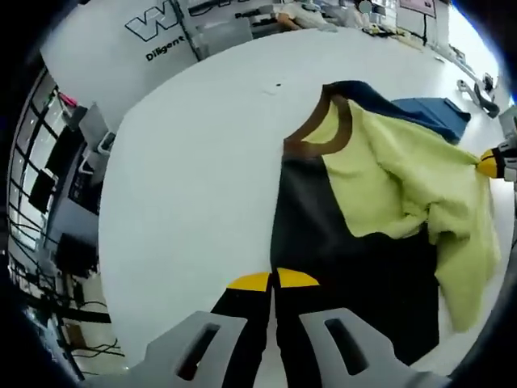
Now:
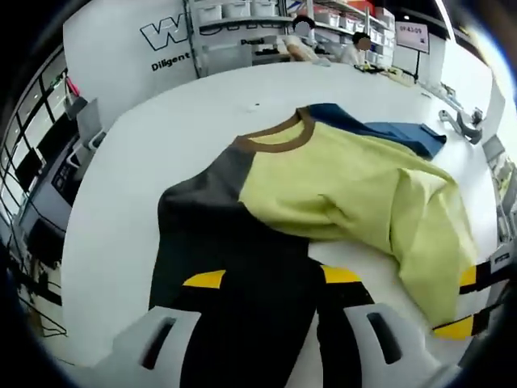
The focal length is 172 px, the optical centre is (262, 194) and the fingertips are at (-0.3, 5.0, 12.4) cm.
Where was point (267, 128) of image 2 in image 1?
[306, 120]
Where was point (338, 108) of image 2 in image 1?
[365, 86]
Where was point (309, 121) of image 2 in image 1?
[341, 102]
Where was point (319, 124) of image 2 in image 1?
[353, 106]
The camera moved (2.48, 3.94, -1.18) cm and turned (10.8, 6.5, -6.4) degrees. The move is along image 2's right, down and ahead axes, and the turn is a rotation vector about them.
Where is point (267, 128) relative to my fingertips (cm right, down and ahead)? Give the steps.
Same point in image 1: (306, 120)
Lens distortion: too large to triangulate
Depth ≈ 26.1 cm
Right of the camera ≈ 0.8 cm
Down from the camera ≈ -10.4 cm
From the fingertips = (right, down, depth) - fingertips = (0.8, -10.4, 26.1) - (-0.3, 5.0, 12.4) = (1.1, -15.4, 13.7) cm
Between the fingers? no
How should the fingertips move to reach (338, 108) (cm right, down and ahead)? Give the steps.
Same point in image 1: (365, 86)
Lens distortion: too large to triangulate
Depth ≈ 23.5 cm
Right of the camera ≈ 12.4 cm
Down from the camera ≈ -13.9 cm
From the fingertips = (right, down, depth) - fingertips = (12.4, -13.9, 23.5) - (-0.3, 5.0, 12.4) = (12.7, -18.9, 11.1) cm
Between the fingers? no
